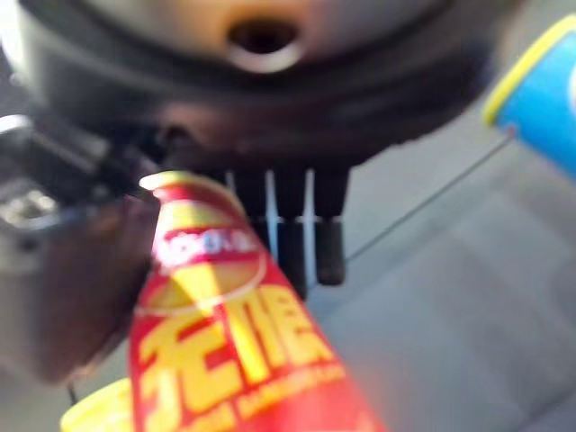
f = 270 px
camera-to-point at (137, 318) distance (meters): 0.068
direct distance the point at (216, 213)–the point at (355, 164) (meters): 0.043
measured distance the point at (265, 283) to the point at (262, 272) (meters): 0.003
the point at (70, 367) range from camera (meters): 0.064
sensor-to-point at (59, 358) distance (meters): 0.061
